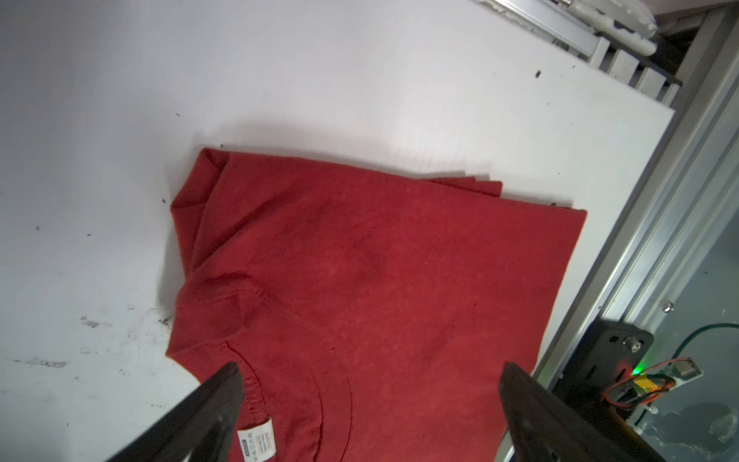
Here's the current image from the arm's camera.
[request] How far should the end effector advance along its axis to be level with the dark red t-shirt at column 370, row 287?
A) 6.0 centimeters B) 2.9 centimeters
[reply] A)
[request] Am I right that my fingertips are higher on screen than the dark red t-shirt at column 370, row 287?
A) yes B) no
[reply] B)
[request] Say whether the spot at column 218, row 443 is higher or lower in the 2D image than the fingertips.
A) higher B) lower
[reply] B)
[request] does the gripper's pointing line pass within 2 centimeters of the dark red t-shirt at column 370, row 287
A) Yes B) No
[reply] A)
